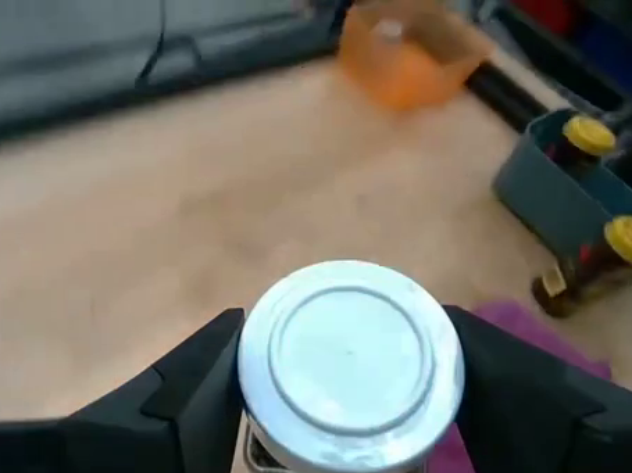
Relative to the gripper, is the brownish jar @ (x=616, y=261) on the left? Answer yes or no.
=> No.
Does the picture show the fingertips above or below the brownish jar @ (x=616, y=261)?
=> Below.
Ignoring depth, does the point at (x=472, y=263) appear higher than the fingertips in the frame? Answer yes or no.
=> Yes.
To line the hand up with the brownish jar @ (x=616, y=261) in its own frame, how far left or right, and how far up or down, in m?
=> 0.26 right; 0.08 down
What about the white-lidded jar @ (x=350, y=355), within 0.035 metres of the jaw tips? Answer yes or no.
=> Yes.
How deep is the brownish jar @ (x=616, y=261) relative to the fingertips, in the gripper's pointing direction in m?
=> 0.26
